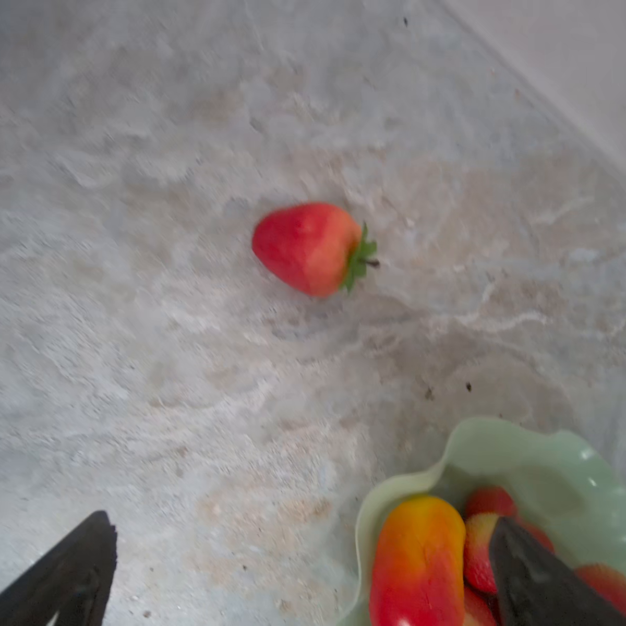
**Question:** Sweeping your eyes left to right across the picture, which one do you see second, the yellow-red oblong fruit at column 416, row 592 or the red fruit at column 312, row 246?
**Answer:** The yellow-red oblong fruit.

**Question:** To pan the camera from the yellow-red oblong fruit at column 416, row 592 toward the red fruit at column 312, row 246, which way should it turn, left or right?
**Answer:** Left.

